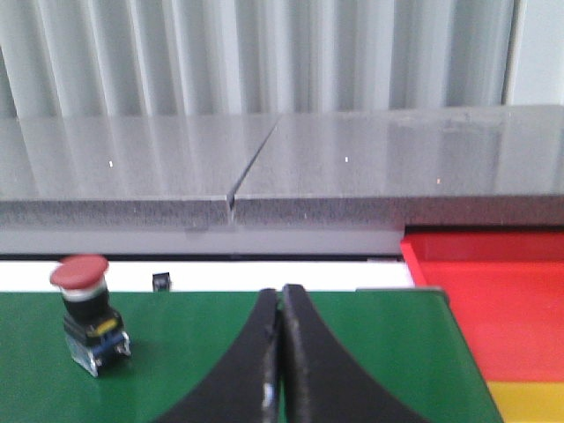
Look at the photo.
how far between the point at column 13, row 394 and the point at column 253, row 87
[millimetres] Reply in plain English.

Straight-line distance, the point at column 13, row 394 to the point at column 253, row 87: 931 mm.

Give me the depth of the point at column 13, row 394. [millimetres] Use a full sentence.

As far as I can tell, the point at column 13, row 394 is 292 mm from the camera.

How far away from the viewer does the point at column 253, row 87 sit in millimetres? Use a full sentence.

Measured from the camera, the point at column 253, row 87 is 1115 mm away.

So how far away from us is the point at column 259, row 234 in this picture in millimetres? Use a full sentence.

Relative to the camera, the point at column 259, row 234 sits at a depth of 575 mm.

